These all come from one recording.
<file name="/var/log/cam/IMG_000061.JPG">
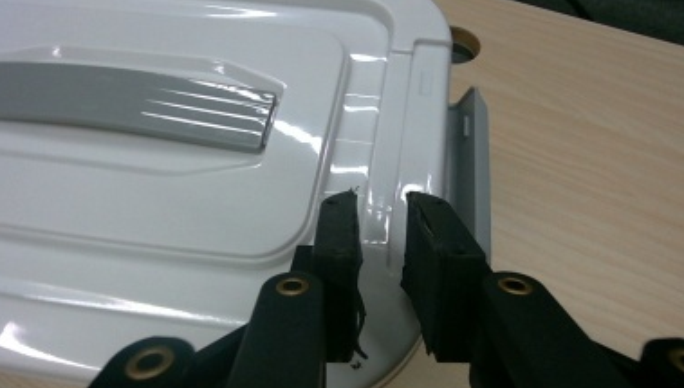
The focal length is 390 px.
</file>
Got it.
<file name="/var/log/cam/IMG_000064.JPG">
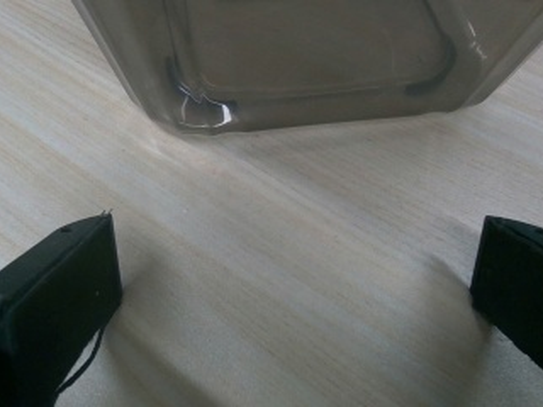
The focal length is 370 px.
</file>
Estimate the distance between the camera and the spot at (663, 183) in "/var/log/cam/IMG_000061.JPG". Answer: 26.5 centimetres
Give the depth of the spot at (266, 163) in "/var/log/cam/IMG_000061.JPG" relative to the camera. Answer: 18.4 centimetres
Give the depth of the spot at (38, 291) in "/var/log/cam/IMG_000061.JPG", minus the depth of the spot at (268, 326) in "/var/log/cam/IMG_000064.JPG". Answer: 4.6 centimetres
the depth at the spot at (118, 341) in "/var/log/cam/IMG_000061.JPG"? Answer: 12.7 centimetres
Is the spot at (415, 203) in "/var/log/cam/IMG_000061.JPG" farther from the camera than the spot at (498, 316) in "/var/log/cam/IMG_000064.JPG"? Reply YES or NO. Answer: YES
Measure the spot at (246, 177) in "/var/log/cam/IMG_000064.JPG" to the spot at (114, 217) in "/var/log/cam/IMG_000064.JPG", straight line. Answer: 4.2 centimetres
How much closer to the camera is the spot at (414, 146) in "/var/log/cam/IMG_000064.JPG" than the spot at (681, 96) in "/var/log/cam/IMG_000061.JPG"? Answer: 18.0 centimetres
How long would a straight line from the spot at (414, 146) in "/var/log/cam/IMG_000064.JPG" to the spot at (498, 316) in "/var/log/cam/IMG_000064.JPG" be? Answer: 6.1 centimetres
